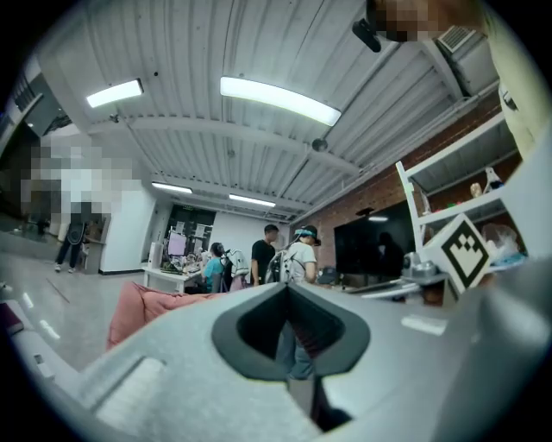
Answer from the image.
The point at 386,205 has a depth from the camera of one hundred sixty-one centimetres.
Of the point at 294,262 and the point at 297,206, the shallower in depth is the point at 294,262.
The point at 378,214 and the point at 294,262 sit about one hundred eighteen centimetres from each other.
